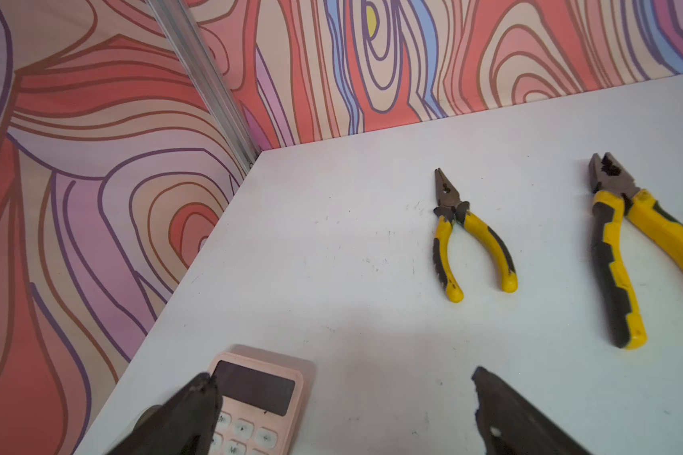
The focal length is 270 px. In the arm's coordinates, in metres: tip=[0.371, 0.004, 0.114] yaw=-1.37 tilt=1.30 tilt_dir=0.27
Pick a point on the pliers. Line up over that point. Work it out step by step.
Pliers: at (452, 209)
Spot straight below the gripper: (386, 454)
Offset right in the picture ≈ 0.090 m
Offset up in the picture ≈ 0.176 m
Picture right, in the arm's axes = (cos(yaw), sin(yaw)) = (cos(-1.37), sin(-1.37)) = (0.199, -0.980)
Picture up, in the arm's axes = (-sin(yaw), cos(yaw)) = (0.980, 0.199)
Move = offset right × picture right + offset up × picture up = 0.090 × (0.199, -0.980) + 0.176 × (0.980, 0.199) = (0.190, -0.053) m
Target = tip + move = (0.371, 0.004) + (0.190, -0.053) = (0.561, -0.049) m
Length of the move = √(0.190² + (-0.053)²) = 0.197 m
Lined up before the move (within 0.02 m)? 0.197 ≥ 0.02, so no
